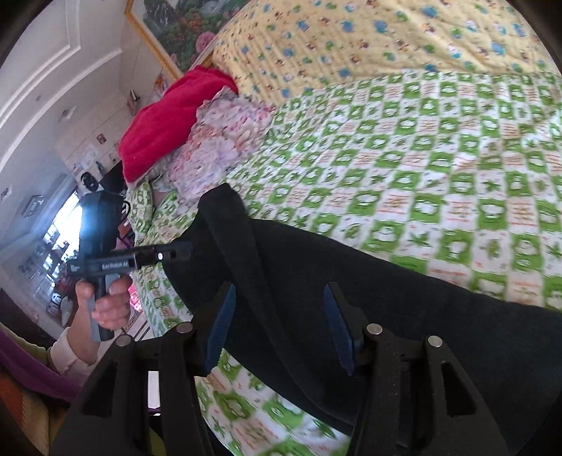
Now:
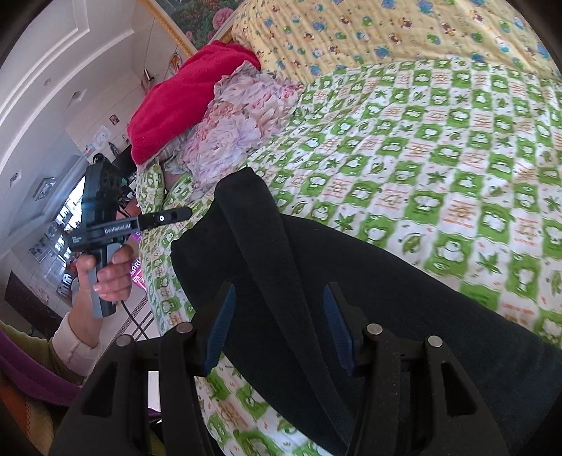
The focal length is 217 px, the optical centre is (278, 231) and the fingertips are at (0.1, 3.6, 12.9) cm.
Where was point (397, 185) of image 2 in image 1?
[345, 188]
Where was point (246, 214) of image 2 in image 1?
[226, 224]
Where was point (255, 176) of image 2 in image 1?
[232, 191]
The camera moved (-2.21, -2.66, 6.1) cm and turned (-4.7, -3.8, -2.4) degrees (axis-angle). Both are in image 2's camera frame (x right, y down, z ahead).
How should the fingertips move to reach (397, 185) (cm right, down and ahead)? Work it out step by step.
In image 1: (345, 188)
Lens distortion: too large to triangulate
Estimated depth ≈ 22.0 cm
Right of the camera ≈ 13.7 cm
Down from the camera ≈ -5.3 cm
From the fingertips = (right, down, depth) - fingertips = (13.7, -5.3, 22.0) - (0.1, 3.6, 12.9) = (13.6, -8.9, 9.1) cm
Between the fingers? no
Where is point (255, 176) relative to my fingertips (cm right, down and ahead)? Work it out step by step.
In image 1: (232, 191)
Lens distortion: small
Corrected for the turn = (232, 191) rotated by (4.7, 3.8, 2.4) degrees = (248, 171)
Disparity in x = 248 - 255 = -7 px, too small to triangulate
Estimated depth ≈ 34.5 cm
Right of the camera ≈ -3.9 cm
Down from the camera ≈ -8.9 cm
From the fingertips = (right, down, depth) - fingertips = (-3.9, -8.9, 34.5) - (0.1, 3.6, 12.9) = (-4.0, -12.5, 21.6) cm
Between the fingers? no
